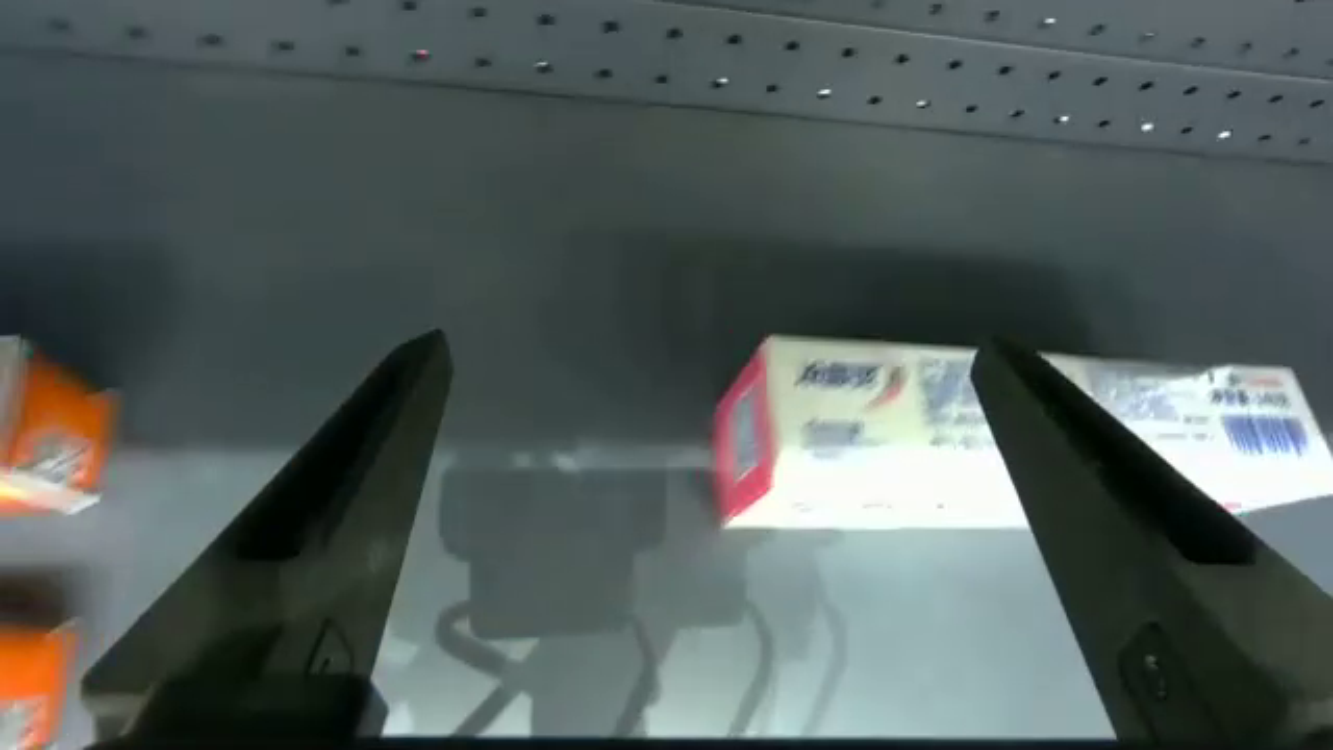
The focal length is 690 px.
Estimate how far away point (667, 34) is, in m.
0.266
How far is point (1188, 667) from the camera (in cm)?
7.5
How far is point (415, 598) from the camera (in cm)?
20.2
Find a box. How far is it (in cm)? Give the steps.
Position in the image: (57, 415)
Edges: (57, 365), (57, 509)
Size in the image = 509 - 365 = 144 px
Actual size: about 4.0 cm
Distance from the camera = focal length * actual size / size in the image = 690 * 4.0 / 144 = 19.2 cm
